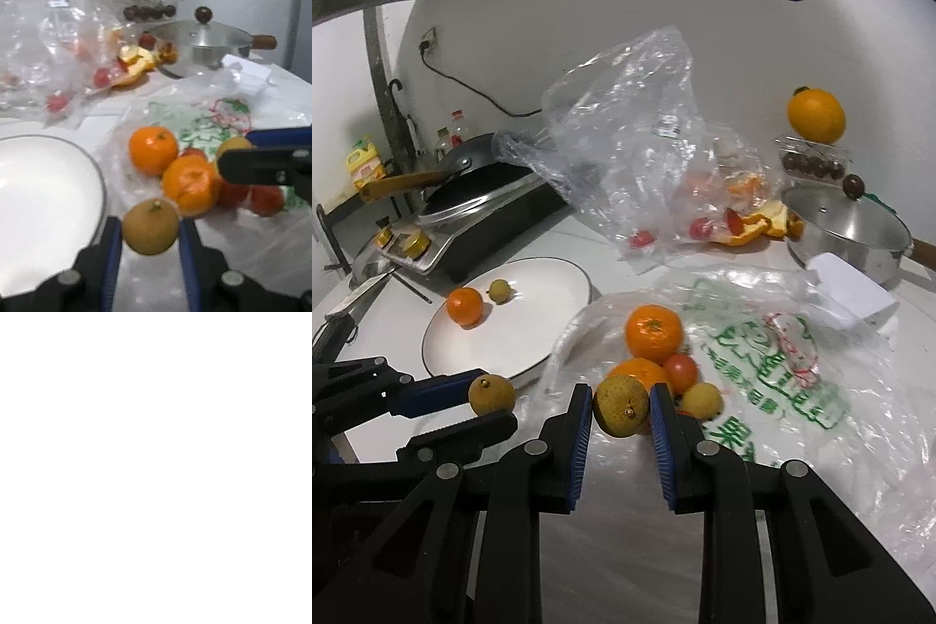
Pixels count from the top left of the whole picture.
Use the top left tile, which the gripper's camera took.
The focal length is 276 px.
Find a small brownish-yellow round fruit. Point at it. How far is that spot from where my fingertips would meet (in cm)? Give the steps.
Where the fingertips would meet: at (148, 229), depth ≈ 13.1 cm
Small brownish-yellow round fruit: at (150, 233), depth ≈ 11.3 cm
Ahead = object depth - fingertip depth = 11.3 - 13.1 = -1.8 cm
Right of the fingertips ≈ 0.1 cm
Down from the fingertips ≈ -0.3 cm
Total distance = √(ahead² + right² + down²) = √((-1.8)² + 0.1² + (-0.3)²) = 1.8 cm
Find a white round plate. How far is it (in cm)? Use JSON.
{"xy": [42, 182], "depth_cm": 23.2}
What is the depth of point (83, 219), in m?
0.19
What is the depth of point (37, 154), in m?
0.24
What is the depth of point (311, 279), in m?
0.16
